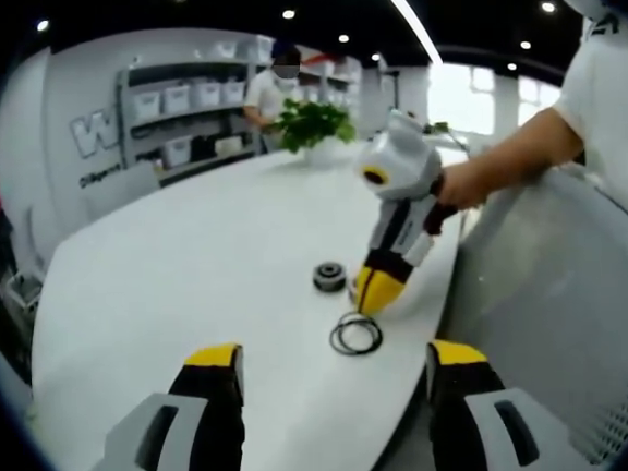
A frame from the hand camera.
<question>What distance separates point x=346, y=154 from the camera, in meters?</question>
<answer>1.222 meters.</answer>
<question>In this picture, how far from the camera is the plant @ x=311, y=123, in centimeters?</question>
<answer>I'd say 83.7 centimeters.</answer>
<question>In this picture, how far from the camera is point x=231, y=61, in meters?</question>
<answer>The depth is 1.829 meters.</answer>
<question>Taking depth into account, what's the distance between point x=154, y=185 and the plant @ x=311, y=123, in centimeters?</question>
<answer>Straight line: 88.1 centimeters.</answer>
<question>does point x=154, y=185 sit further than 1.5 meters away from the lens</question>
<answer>No.</answer>
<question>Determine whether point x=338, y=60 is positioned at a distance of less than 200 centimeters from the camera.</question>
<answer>No.</answer>
